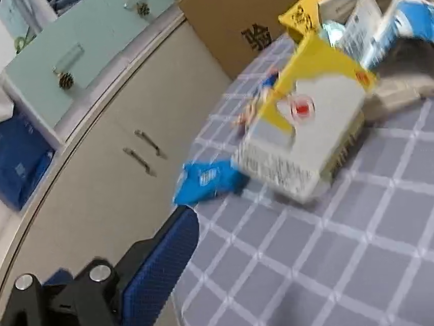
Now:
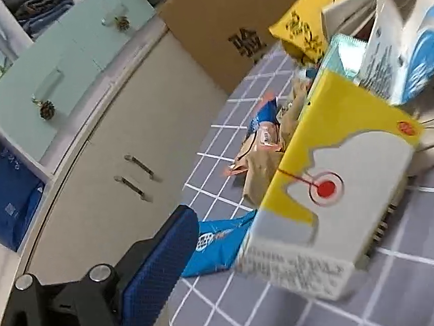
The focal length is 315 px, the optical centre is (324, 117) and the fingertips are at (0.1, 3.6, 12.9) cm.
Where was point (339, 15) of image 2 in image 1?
[332, 7]
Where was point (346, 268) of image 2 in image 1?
[313, 176]
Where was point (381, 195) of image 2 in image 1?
[342, 121]
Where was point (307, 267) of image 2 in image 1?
[284, 168]
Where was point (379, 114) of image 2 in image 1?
[343, 63]
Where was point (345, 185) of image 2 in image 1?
[316, 108]
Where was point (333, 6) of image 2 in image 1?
[327, 0]
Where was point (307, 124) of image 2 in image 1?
[294, 63]
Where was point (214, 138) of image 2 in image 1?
[224, 105]
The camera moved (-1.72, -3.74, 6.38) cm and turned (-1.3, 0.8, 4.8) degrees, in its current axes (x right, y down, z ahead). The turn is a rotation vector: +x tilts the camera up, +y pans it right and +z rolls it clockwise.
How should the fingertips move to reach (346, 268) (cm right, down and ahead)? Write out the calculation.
Match in image 1: (313, 176)
Lens distortion: too large to triangulate
Depth by eye ≈ 13.6 cm
Right of the camera ≈ 1.1 cm
Down from the camera ≈ 7.1 cm
From the fingertips = (right, down, depth) − fingertips = (1.1, 7.1, 13.6) − (0.1, 3.6, 12.9) = (1.0, 3.5, 0.7) cm
Would the fingertips close on that exact spot? no
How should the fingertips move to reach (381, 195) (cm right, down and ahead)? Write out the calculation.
Match in image 1: (342, 121)
Lens distortion: small
Corrected for the turn = (342, 121) rotated by (1.3, -0.8, -4.8) degrees = (338, 113)
Disparity in y = 113 − 195 = -82 px
Pixels from centre = 113 − 117 = -4 px
Depth = (focal length × move down − pixels from centre × move ahead) / disparity = (315 × (-3.74) − (-4) × 6.38) / (-82) = (-1178.1 − (-25.52)) / (-82) = -1152.58 / (-82) = 14.1 cm
Right of the camera ≈ 2.7 cm
Down from the camera ≈ 3.6 cm
From the fingertips = (right, down, depth) − fingertips = (2.7, 3.6, 14.1) − (0.1, 3.6, 12.9) = (2.6, 0.0, 1.2) cm
Would the fingertips close on that exact spot? maybe
